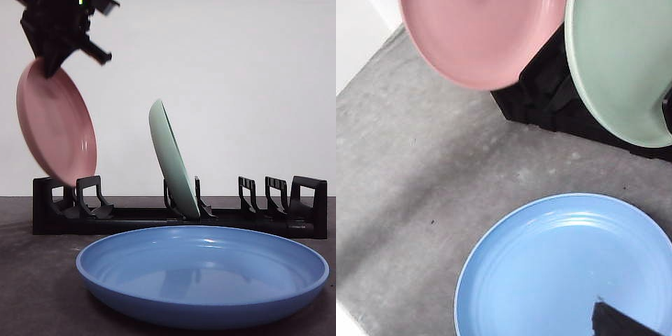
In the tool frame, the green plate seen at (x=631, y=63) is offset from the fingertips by 165 mm to the right, 66 mm up and 290 mm forward.
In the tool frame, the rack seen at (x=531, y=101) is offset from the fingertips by 101 mm to the right, 23 mm up and 407 mm forward.
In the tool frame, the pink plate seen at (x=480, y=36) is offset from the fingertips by 41 mm to the right, 94 mm up and 431 mm forward.
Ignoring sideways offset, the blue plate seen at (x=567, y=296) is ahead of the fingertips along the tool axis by 216 mm.
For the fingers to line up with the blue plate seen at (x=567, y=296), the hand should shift 108 mm to the right.
